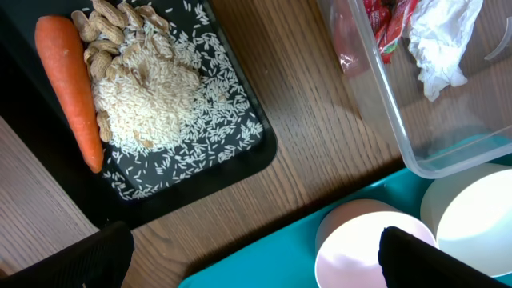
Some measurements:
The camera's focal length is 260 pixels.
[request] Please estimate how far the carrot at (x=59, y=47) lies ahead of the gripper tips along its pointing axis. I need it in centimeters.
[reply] About 14.0 centimeters, forward only.
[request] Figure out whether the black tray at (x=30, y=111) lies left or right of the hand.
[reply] It's left for the black tray at (x=30, y=111).
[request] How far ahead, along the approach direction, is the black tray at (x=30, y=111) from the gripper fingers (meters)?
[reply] Roughly 0.143 meters ahead of the tips.
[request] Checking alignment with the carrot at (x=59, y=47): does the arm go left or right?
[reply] Left, judging by the image.
